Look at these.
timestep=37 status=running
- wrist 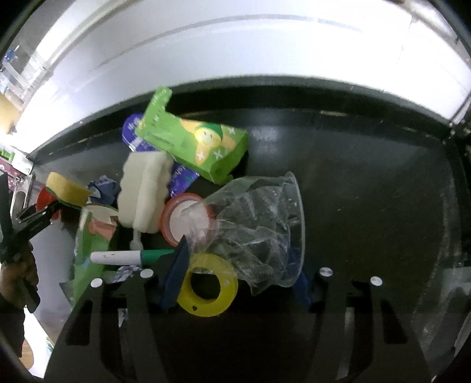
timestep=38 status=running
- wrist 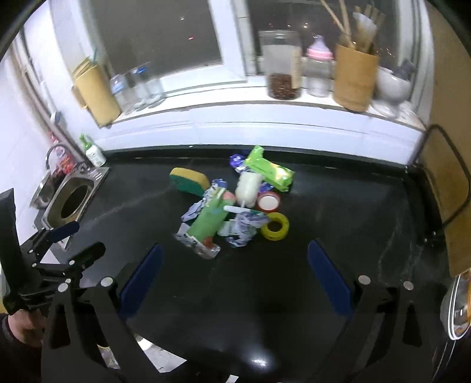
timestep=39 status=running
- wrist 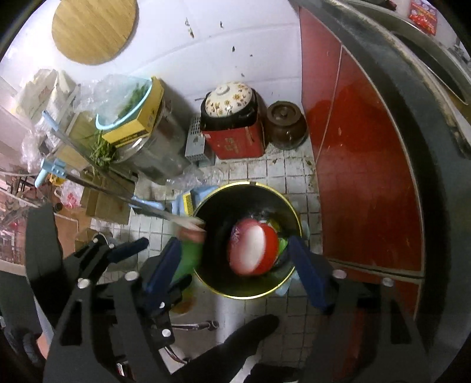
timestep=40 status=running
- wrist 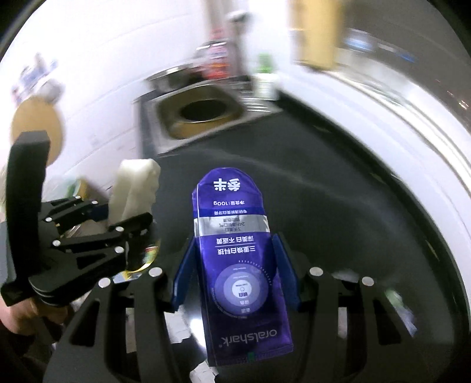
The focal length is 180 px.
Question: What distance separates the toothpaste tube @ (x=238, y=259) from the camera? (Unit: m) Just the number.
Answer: 0.106

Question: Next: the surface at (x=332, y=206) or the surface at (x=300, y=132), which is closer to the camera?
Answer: surface at (x=332, y=206)

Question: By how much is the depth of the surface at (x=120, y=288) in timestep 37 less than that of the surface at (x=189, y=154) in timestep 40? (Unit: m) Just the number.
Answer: 0.389

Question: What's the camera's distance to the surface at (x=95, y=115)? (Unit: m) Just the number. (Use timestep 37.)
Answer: 0.212

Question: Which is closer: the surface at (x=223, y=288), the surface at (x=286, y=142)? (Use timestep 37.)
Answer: surface at (x=223, y=288)

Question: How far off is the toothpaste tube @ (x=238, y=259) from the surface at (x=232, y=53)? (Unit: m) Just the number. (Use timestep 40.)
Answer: 0.860

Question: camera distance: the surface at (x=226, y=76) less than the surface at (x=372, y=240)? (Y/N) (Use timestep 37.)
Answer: N

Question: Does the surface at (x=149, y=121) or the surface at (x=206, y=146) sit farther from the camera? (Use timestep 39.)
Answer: surface at (x=206, y=146)

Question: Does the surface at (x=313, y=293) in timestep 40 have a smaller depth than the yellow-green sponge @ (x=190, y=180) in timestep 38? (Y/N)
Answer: Y

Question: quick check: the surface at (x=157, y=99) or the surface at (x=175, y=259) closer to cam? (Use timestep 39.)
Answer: surface at (x=175, y=259)

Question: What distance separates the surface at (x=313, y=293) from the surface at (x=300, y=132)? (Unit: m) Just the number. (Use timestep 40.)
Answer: 0.477

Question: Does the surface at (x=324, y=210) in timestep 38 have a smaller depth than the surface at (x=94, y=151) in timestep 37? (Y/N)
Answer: N

